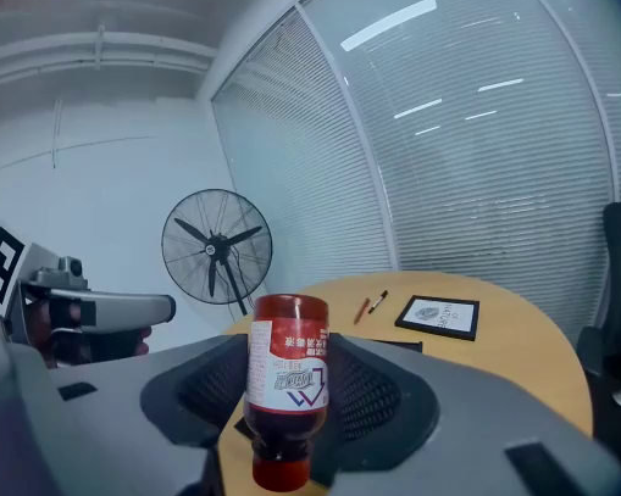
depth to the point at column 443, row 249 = 73.2 cm
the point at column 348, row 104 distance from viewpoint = 73.9 cm
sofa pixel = Not in this picture
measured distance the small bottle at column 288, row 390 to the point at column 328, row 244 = 99.8 cm
